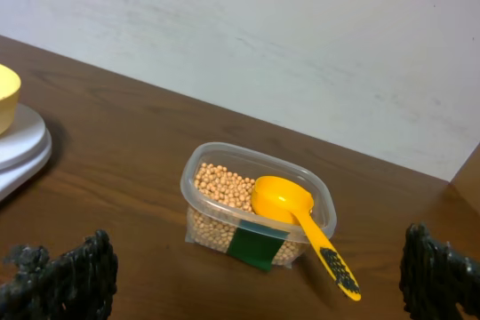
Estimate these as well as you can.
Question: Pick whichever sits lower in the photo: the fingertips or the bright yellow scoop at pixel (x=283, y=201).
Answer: the fingertips

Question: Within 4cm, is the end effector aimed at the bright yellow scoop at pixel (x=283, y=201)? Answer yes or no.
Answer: no

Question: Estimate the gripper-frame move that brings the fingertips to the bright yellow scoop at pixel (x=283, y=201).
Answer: right 3cm, down 9cm and forward 17cm

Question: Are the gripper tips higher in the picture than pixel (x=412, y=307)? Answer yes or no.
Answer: yes

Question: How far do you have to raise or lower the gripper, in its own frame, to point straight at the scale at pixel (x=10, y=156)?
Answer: down 4cm

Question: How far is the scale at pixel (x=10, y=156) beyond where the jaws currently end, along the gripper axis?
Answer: 17cm

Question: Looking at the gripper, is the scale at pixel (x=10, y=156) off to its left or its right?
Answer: left

